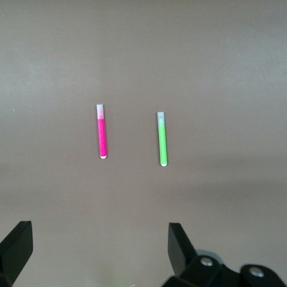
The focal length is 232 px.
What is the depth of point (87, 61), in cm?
55.2
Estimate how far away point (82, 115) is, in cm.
57.2
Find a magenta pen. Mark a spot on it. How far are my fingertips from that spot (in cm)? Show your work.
Where the fingertips would meet: pixel (102, 228), depth ≈ 16.4 cm
Magenta pen: pixel (101, 133), depth ≈ 57.4 cm
Forward = object depth − fingertip depth = 57.4 − 16.4 = 41.0 cm
Right of the fingertips ≈ -3.1 cm
Down from the fingertips ≈ -8.7 cm
Straight-line distance = √(forward² + right² + down²) = √(41.0² + (-3.1)² + (-8.7)²) = 42.0 cm
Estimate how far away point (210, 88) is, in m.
0.55
